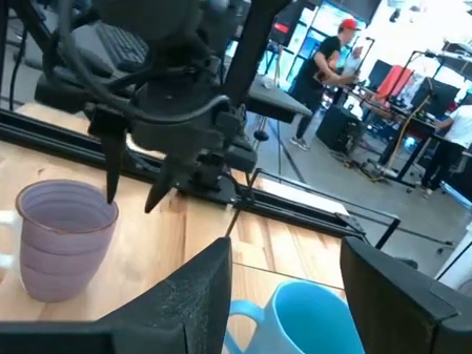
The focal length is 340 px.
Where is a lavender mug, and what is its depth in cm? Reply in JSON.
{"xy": [58, 263], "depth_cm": 30.4}
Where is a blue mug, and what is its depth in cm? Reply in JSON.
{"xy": [304, 303], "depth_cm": 29.8}
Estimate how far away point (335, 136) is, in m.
4.58
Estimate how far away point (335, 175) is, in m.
3.79
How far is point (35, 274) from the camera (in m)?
0.31
